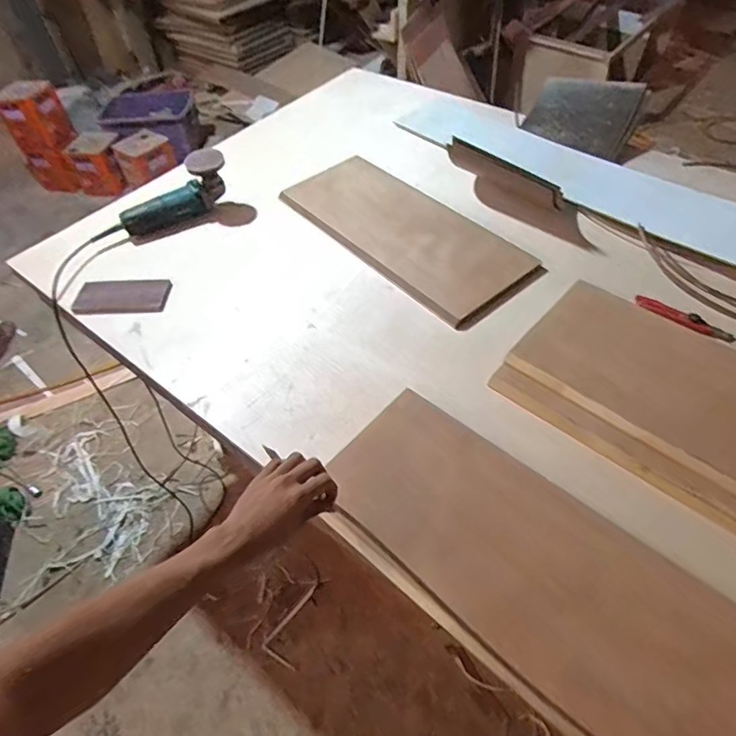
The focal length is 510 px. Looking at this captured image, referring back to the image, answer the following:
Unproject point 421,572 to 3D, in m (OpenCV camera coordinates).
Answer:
(0.069, 0.262, 0.659)

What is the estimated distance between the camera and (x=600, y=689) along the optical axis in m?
0.595

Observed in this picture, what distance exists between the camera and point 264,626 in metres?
1.399

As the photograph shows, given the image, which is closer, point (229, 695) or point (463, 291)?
point (463, 291)

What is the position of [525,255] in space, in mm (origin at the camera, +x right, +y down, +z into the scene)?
(320, -228, 1045)

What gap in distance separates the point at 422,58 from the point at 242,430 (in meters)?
2.235

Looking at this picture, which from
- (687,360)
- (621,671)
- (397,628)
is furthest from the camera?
(397,628)

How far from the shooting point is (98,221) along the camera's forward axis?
1.119 metres

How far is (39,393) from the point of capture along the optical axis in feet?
6.350

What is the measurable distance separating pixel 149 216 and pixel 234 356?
1.465 ft

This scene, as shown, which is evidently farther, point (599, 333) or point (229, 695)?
point (229, 695)

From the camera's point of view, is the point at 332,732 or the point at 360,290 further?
the point at 332,732

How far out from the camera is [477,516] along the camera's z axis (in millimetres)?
685

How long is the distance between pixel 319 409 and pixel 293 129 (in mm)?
925

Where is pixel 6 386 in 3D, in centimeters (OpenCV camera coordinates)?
(-141.8, 7.3, 201.2)

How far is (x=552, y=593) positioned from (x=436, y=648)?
81.1cm

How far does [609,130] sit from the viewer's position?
131.2cm

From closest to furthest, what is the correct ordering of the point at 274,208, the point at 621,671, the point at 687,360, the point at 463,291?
1. the point at 621,671
2. the point at 687,360
3. the point at 463,291
4. the point at 274,208

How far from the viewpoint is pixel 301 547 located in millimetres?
1480

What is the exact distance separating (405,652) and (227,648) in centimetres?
46.2

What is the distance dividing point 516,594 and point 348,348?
465mm

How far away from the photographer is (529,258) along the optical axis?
1.034m

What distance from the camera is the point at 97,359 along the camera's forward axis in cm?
198.8
